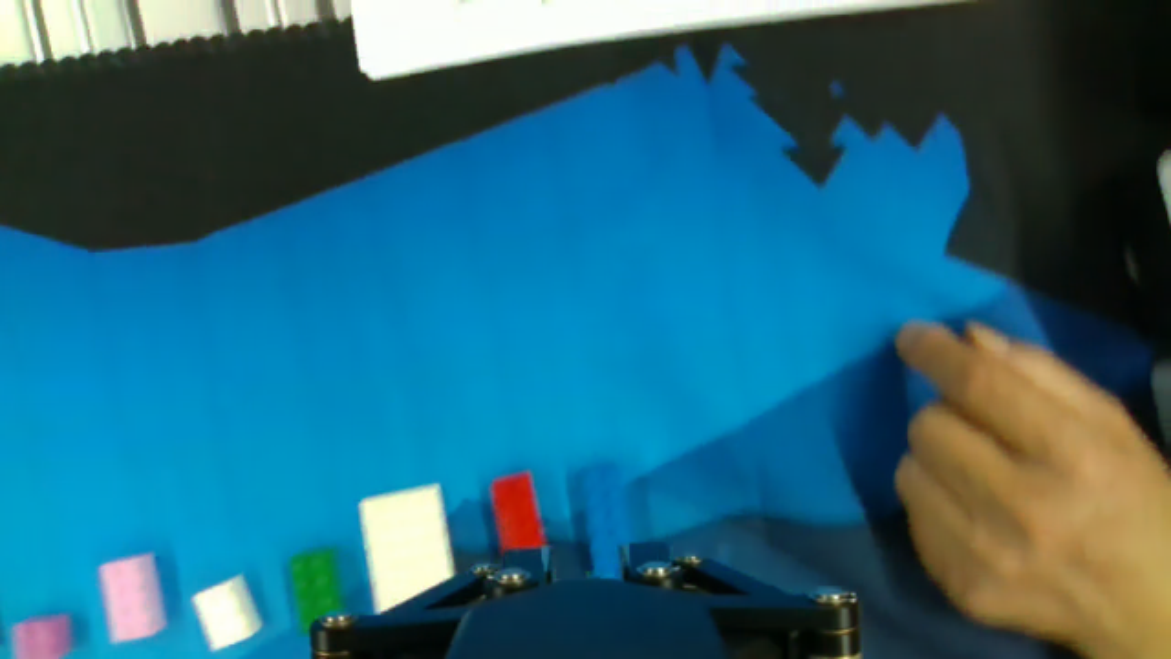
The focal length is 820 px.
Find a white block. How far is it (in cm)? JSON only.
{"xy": [405, 515], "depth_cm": 33.8}
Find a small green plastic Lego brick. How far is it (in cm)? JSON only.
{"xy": [315, 564], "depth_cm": 33.8}
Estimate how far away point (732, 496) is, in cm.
34.2
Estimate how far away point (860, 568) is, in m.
0.34
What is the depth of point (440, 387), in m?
0.34
